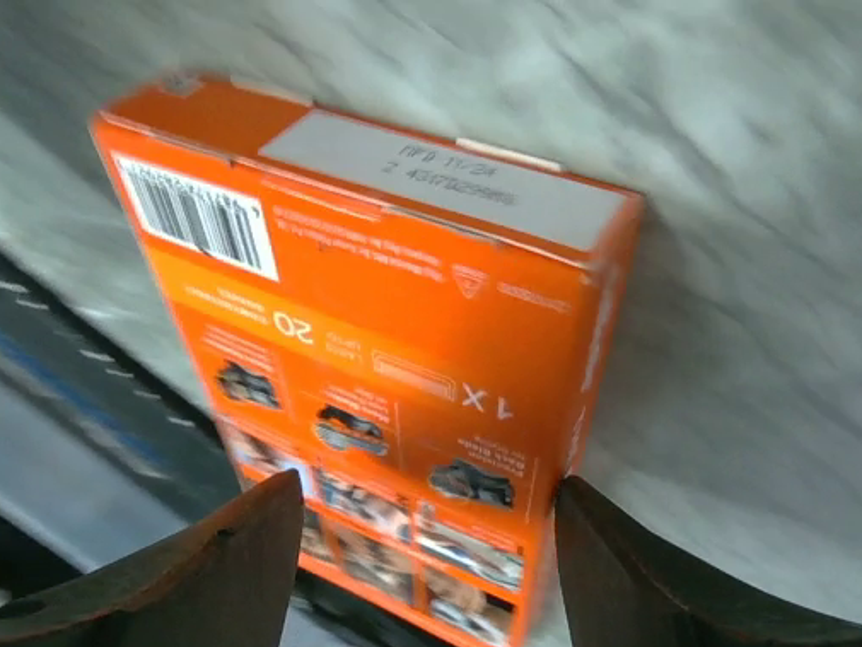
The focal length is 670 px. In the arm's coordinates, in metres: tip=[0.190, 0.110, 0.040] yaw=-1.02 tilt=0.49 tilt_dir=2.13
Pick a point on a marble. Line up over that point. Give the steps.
Marble: at (786, 425)
Going straight down, the gripper lands at: (428, 483)
Error right in the picture: about 0.062 m
Error up in the picture: about 0.025 m
Picture right, in the arm's axes = (cos(yaw), sin(yaw)) = (cos(-1.02), sin(-1.02)) = (0.523, -0.852)
Picture up, in the arm's axes = (-sin(yaw), cos(yaw)) = (0.852, 0.523)
Move = error right * picture right + error up * picture up = 0.062 * (0.523, -0.852) + 0.025 * (0.852, 0.523) = (0.054, -0.040) m
Goal = tip + move = (0.190, 0.110) + (0.054, -0.040) = (0.244, 0.070) m
Distance to move = sqrt(0.054^2 + (-0.040)^2) = 0.067 m
Already lined up (within 0.02 m)? 0.067 >= 0.02, so no
